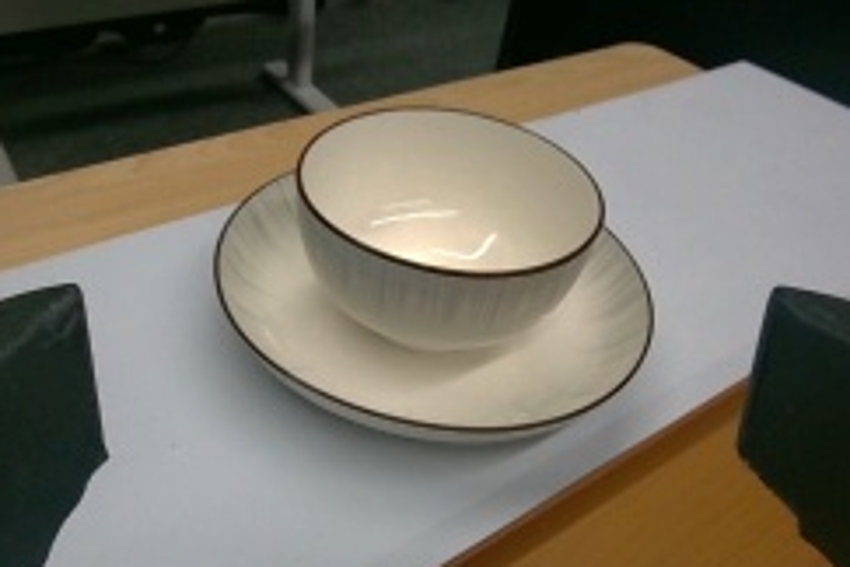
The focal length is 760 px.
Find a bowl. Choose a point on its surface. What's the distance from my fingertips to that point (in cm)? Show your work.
Where the fingertips would meet: at (404, 324), depth ≈ 10.8 cm
Bowl: at (449, 208), depth ≈ 34.6 cm
Ahead = object depth - fingertip depth = 34.6 - 10.8 = 23.8 cm
Right of the fingertips ≈ 3.1 cm
Down from the fingertips ≈ -6.3 cm
Total distance = √(ahead² + right² + down²) = √(23.8² + 3.1² + (-6.3)²) = 24.8 cm
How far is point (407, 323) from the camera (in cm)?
27.1
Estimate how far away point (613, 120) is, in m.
0.511
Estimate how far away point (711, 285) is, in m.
0.383
